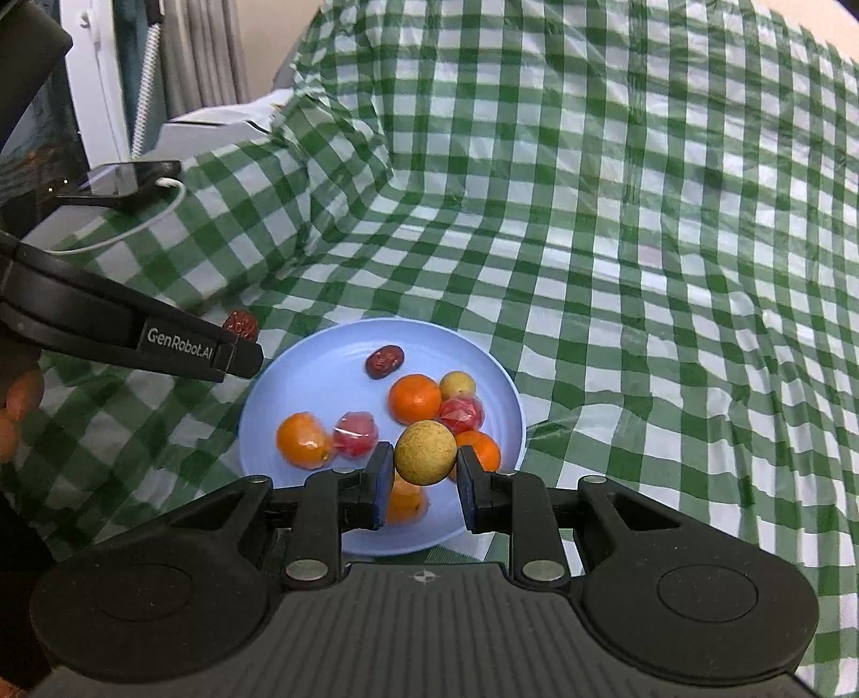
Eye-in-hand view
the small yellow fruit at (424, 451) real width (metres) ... 0.020
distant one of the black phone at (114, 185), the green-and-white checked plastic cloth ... green-and-white checked plastic cloth
